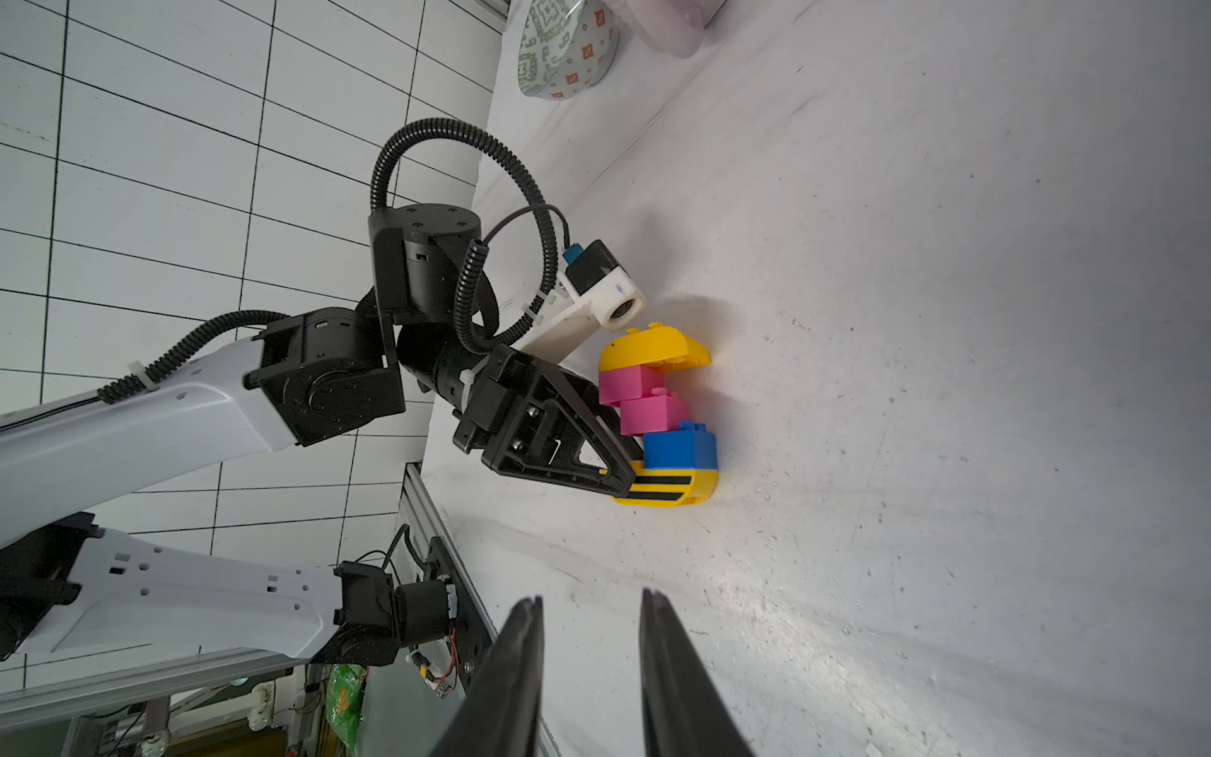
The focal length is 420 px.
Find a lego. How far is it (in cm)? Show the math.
Location: (649, 414)
Edge pixels: (620, 415), (688, 405)
Size in the image = sqrt((688 - 620)**2 + (415 - 405)**2) = 69 px
Physical size ~ 4.1 cm
Distance from the camera = focal length * physical size / size in the image = 420 * 4.1 / 69 = 25.0 cm
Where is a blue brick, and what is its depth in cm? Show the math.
Location: (675, 450)
Edge pixels: (644, 446), (716, 445)
Size in the image = sqrt((716 - 644)**2 + (446 - 445)**2) = 72 px
Physical size ~ 4.1 cm
Distance from the camera = focal length * physical size / size in the image = 420 * 4.1 / 72 = 23.9 cm
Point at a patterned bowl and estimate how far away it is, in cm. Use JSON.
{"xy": [569, 53], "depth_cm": 34.4}
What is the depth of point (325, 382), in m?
0.272
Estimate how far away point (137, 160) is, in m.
0.501
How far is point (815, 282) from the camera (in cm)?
21.3
